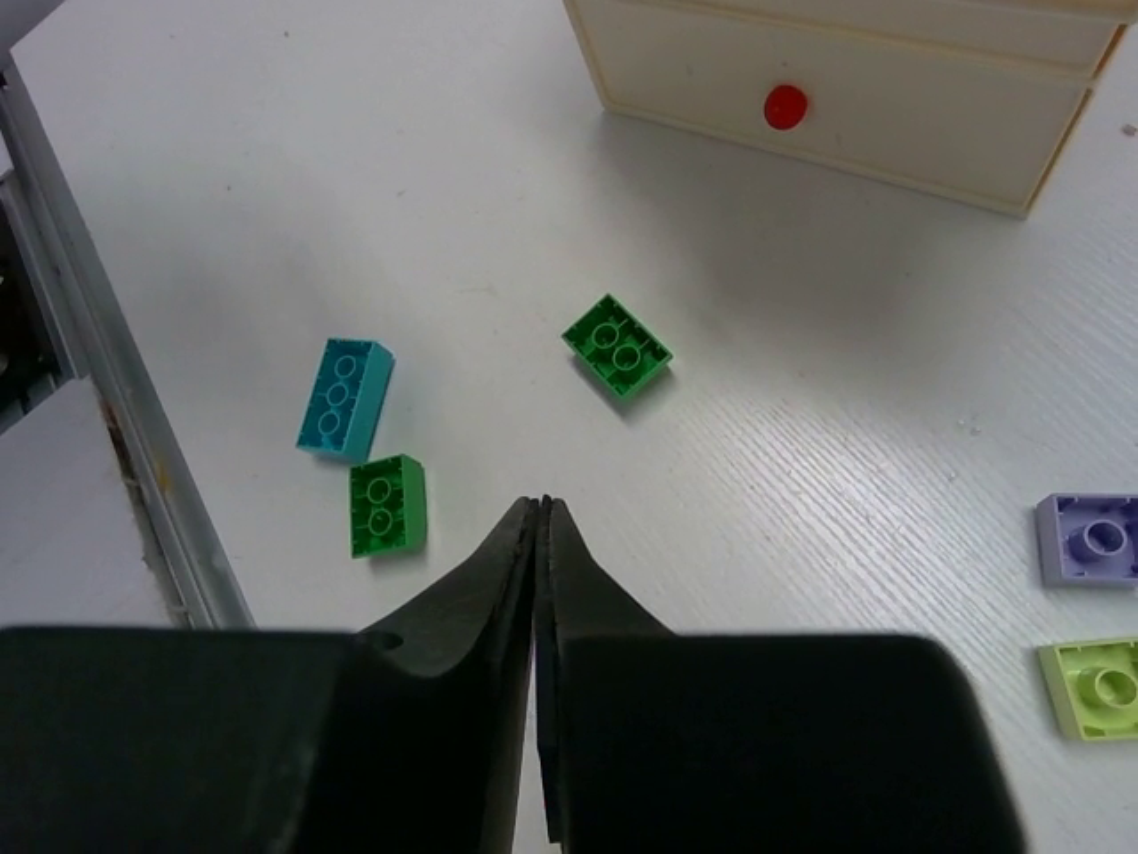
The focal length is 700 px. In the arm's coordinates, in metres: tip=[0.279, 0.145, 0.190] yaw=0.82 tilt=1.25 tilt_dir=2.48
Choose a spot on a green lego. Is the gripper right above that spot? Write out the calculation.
Green lego: pixel (610, 338)
Spot straight below the gripper: (666, 607)
Gap right in the picture ≈ -0.020 m
Gap up in the picture ≈ 0.128 m
Picture right, in the arm's axes = (cos(yaw), sin(yaw)) = (cos(0.82), sin(0.82)) = (0.682, 0.731)
Picture up, in the arm's axes = (-sin(yaw), cos(yaw)) = (-0.731, 0.682)
Move = gap right × picture right + gap up × picture up = -0.020 × (0.682, 0.731) + 0.128 × (-0.731, 0.682) = (-0.107, 0.073) m
New position = tip + move = (0.279, 0.145) + (-0.107, 0.073) = (0.172, 0.218) m
Length of the move = √((-0.107)² + 0.073²) = 0.130 m
Lined up (within 0.02 m)? 0.130 ≥ 0.02, so no
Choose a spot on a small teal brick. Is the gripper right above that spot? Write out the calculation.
Small teal brick: pixel (338, 427)
Spot straight below the gripper: (666, 607)
Gap right in the picture ≈ -0.167 m
Gap up in the picture ≈ 0.095 m
Picture right, in the arm's axes = (cos(yaw), sin(yaw)) = (cos(0.82), sin(0.82)) = (0.682, 0.731)
Picture up, in the arm's axes = (-sin(yaw), cos(yaw)) = (-0.731, 0.682)
Move = gap right × picture right + gap up × picture up = -0.167 × (0.682, 0.731) + 0.095 × (-0.731, 0.682) = (-0.183, -0.057) m
New position = tip + move = (0.279, 0.145) + (-0.183, -0.057) = (0.096, 0.088) m
Length of the move = √((-0.183)² + (-0.057)²) = 0.192 m
Lined up (within 0.02 m)? 0.192 ≥ 0.02, so no
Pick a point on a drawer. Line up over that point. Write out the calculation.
Drawer: pixel (927, 120)
Spot straight below the gripper: (666, 607)
Gap right in the picture ≈ 0.127 m
Gap up in the picture ≈ 0.189 m
Picture right, in the arm's axes = (cos(yaw), sin(yaw)) = (cos(0.82), sin(0.82)) = (0.682, 0.731)
Picture up, in the arm's axes = (-sin(yaw), cos(yaw)) = (-0.731, 0.682)
Move = gap right × picture right + gap up × picture up = 0.127 × (0.682, 0.731) + 0.189 × (-0.731, 0.682) = (-0.052, 0.222) m
New position = tip + move = (0.279, 0.145) + (-0.052, 0.222) = (0.227, 0.367) m
Length of the move = √((-0.052)² + 0.222²) = 0.228 m
Already lined up (within 0.02 m)? 0.228 ≥ 0.02, so no
